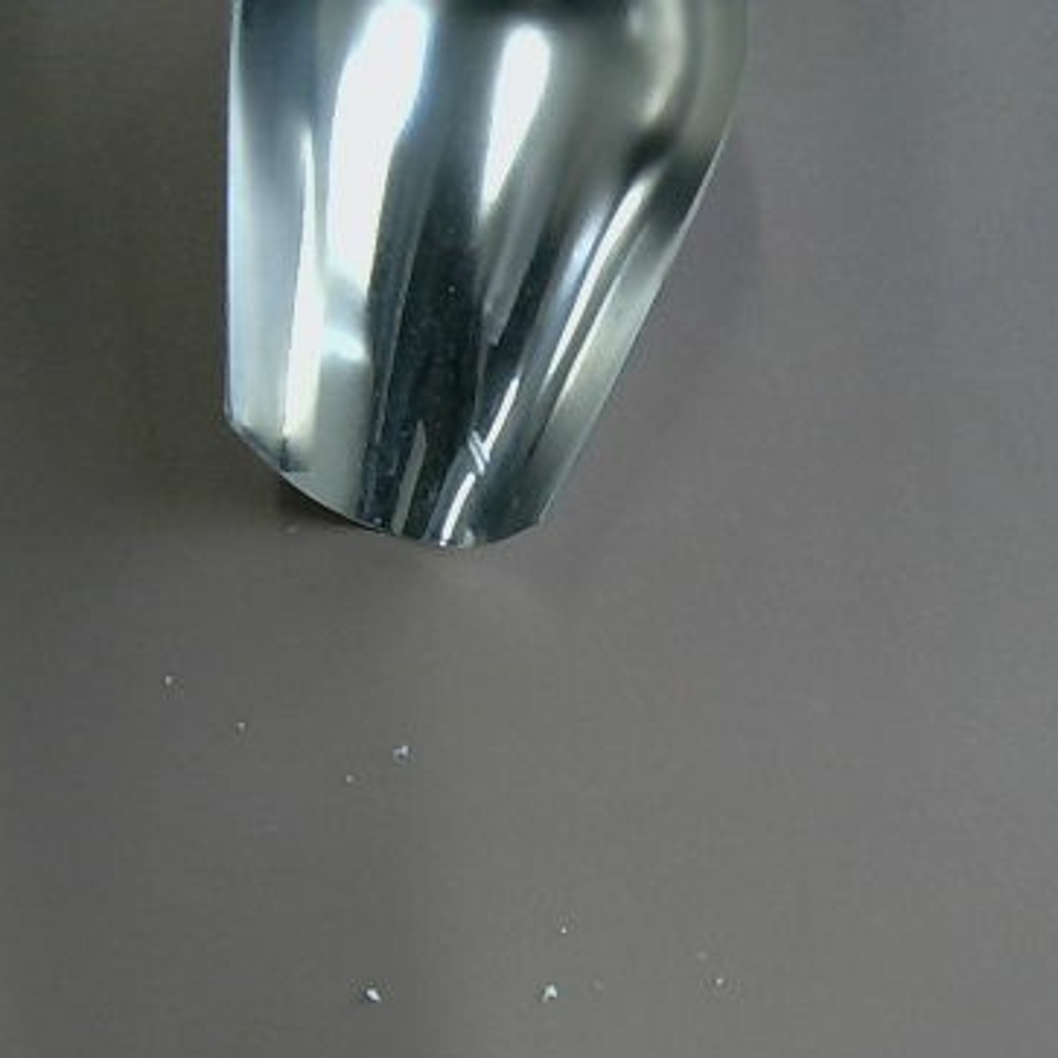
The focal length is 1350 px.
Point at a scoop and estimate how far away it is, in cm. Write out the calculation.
Position in the image: (467, 263)
Opposite edges: (228, 275), (665, 275)
Apparent size = 665 - 228 = 437 px
True size: about 8.8 cm
Depth = focal length * true size / apparent size = 1350 * 8.8 / 437 = 27.2 cm
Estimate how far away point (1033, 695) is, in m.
0.298
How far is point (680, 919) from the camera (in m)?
0.301
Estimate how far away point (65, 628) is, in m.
0.296
